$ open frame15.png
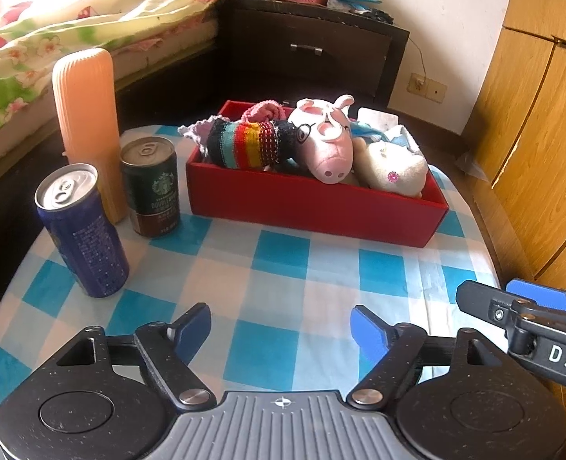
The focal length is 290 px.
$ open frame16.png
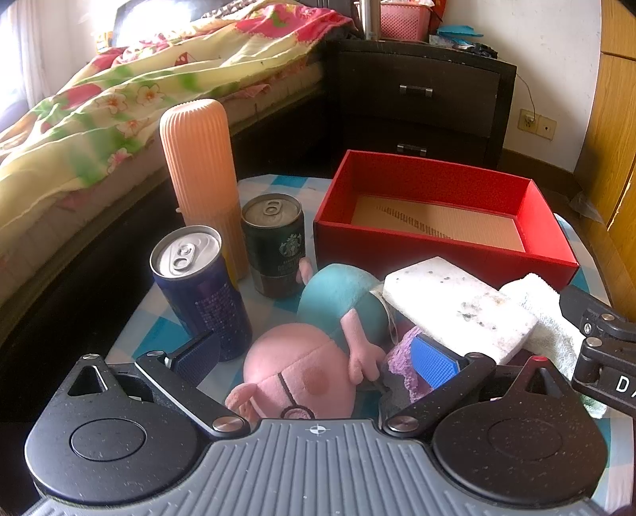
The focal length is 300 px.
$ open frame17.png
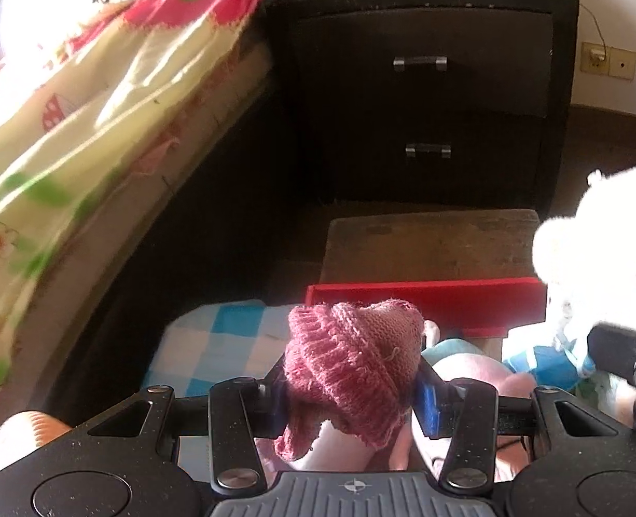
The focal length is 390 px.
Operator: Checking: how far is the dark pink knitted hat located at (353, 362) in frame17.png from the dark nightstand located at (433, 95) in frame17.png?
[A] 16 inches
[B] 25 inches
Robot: [B]
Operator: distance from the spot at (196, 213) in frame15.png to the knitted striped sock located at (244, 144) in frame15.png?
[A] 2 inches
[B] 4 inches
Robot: [B]
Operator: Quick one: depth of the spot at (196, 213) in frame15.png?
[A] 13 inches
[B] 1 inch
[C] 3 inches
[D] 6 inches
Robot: [A]
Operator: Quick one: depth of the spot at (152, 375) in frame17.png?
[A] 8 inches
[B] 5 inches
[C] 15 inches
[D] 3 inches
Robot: [C]
